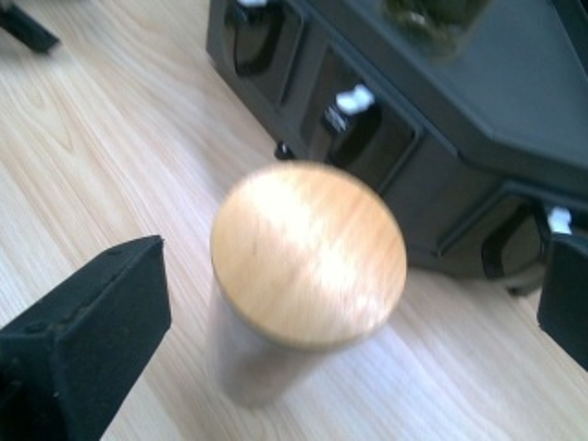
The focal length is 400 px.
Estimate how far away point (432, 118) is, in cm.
21.6
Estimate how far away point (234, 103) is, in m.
0.367
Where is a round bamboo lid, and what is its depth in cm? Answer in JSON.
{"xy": [309, 248], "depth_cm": 13.2}
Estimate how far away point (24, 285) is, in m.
0.244
